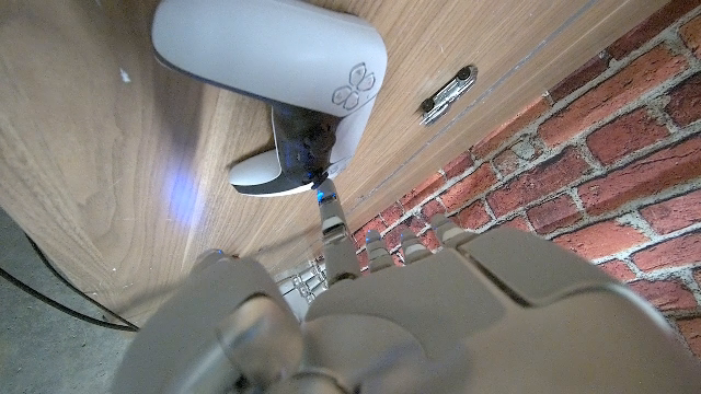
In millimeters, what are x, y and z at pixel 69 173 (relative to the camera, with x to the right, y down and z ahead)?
(-171, -17, 151)

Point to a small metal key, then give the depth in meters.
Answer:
(448,92), 0.274 meters

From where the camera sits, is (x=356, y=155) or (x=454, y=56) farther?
(x=356, y=155)

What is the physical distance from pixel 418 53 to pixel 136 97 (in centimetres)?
20.2

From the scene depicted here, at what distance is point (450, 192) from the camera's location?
2.298 feet

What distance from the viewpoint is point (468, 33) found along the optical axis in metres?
0.216

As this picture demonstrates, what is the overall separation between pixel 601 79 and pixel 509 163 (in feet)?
0.624

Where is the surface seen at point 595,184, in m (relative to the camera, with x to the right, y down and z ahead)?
(0.455, -0.032, 0.443)

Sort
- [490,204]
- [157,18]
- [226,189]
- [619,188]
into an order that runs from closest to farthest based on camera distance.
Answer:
[157,18], [226,189], [619,188], [490,204]

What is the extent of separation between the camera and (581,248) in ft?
1.528

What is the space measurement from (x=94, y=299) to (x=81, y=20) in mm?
394

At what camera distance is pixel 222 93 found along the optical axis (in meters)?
0.153

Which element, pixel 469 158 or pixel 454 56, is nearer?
pixel 454 56

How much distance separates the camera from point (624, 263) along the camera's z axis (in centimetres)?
44.0

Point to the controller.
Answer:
[287, 57]

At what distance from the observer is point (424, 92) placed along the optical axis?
27.0 centimetres

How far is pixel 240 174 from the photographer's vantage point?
0.219 metres

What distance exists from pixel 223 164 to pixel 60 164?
3.72 inches

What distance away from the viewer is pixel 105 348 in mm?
688
